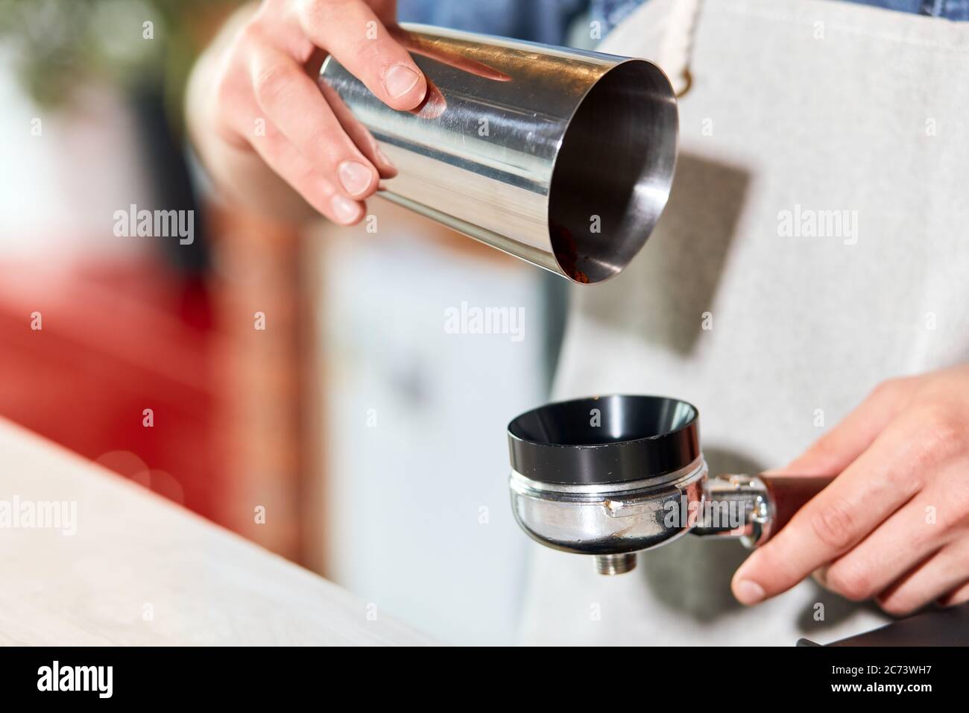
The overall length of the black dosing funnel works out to sixty-three millimetres.
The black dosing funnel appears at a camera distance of five hundred five millimetres.
